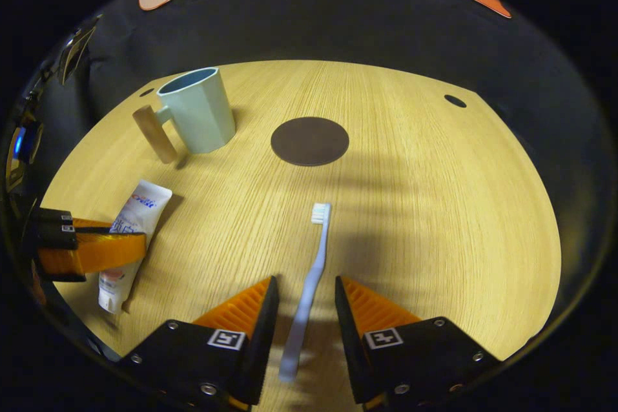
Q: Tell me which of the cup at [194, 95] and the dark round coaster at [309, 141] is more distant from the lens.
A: dark round coaster
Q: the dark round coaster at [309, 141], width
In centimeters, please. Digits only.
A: 8.8
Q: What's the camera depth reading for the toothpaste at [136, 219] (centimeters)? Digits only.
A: 14.3
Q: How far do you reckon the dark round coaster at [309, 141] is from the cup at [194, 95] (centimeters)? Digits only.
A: 13.7
